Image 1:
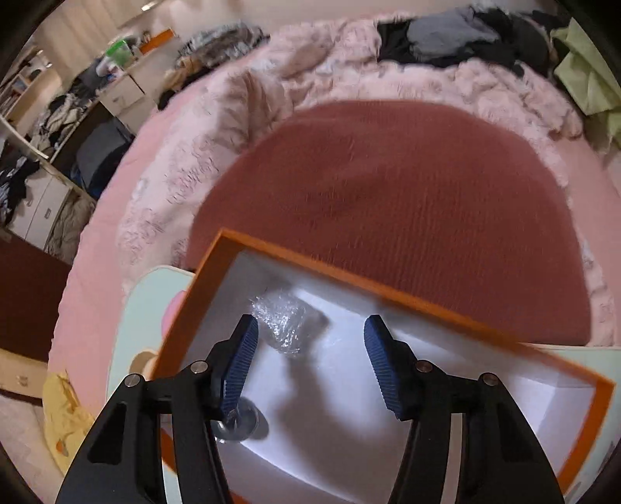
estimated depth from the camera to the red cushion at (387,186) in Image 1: 12.6 cm
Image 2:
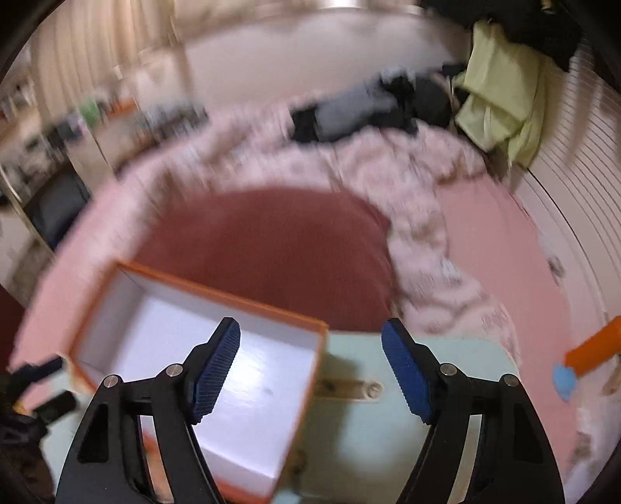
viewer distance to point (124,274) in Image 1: 23.6 cm
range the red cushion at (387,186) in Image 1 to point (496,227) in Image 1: 6.8 cm
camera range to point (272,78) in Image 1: 30.7 cm
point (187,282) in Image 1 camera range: 18.8 cm
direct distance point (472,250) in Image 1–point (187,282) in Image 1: 21.0 cm
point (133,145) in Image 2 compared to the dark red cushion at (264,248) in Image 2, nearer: the dark red cushion at (264,248) in Image 2
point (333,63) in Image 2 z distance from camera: 79.2 cm
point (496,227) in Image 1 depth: 10.1 cm
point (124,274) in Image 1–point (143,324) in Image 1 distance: 9.9 cm
